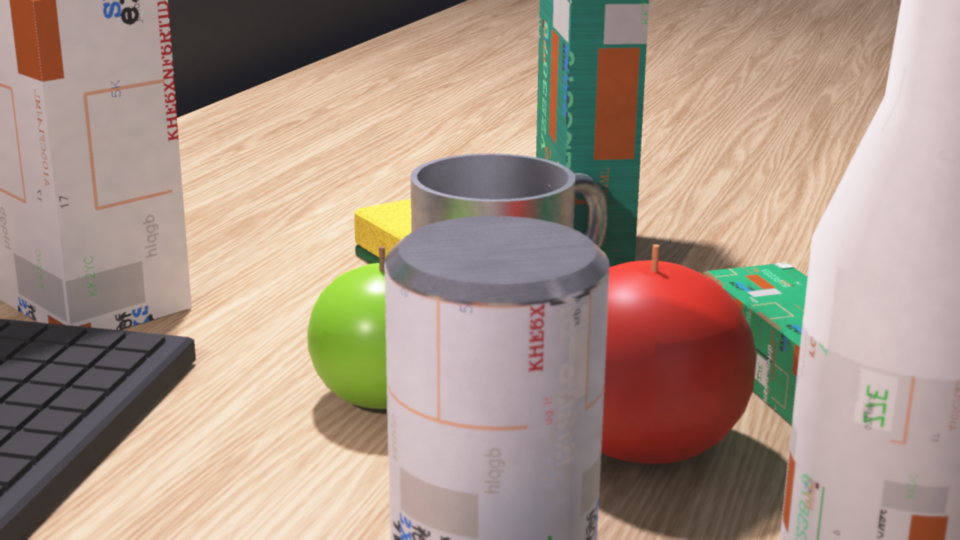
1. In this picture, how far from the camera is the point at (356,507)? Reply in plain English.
The camera is separated from the point at (356,507) by 477 mm.
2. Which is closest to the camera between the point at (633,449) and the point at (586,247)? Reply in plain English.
Of the two, the point at (633,449) and the point at (586,247), the one nearest the camera is the point at (586,247).
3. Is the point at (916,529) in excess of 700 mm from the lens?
no
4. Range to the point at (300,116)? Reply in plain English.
The range from the camera to the point at (300,116) is 1010 mm.
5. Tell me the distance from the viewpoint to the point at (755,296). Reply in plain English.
From the lens, the point at (755,296) is about 573 mm away.
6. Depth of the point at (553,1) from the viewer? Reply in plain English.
The range from the camera to the point at (553,1) is 667 mm.
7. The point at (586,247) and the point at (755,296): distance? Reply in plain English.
The direct distance between the point at (586,247) and the point at (755,296) works out to 212 mm.
